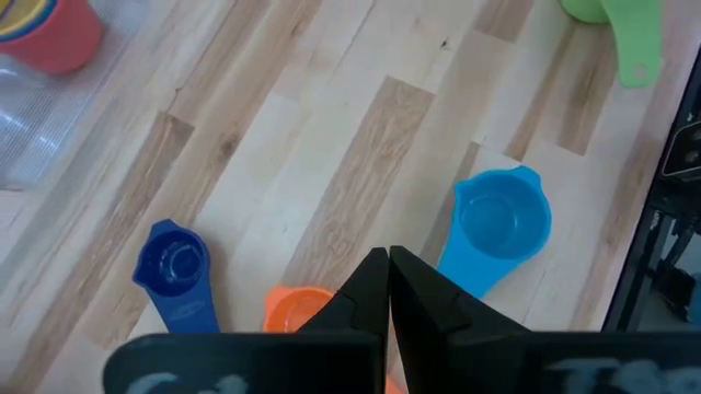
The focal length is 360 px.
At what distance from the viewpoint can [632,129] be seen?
29.3 centimetres

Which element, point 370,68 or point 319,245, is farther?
point 370,68

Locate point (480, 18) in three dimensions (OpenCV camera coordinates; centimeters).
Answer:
(11.6, -16.7, 32.2)

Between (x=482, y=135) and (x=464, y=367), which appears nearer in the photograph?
(x=464, y=367)

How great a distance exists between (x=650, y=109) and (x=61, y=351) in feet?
1.72

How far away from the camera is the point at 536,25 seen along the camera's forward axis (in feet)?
1.04

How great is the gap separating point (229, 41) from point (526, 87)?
10.75 inches

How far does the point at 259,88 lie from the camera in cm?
32.0

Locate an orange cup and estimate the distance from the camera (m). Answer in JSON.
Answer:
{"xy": [298, 309], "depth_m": 0.260}

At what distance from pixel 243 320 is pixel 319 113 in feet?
0.60

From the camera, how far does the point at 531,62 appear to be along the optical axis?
310 mm

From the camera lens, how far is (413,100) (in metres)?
0.31

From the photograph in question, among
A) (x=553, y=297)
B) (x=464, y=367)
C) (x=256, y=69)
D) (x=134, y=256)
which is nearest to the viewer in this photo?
(x=464, y=367)

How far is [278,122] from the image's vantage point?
312 mm

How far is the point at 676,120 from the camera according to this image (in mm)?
292

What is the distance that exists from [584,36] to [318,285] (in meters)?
0.32

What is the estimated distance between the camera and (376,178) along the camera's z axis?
0.974ft

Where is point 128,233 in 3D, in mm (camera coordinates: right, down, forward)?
(-191, 28, 299)
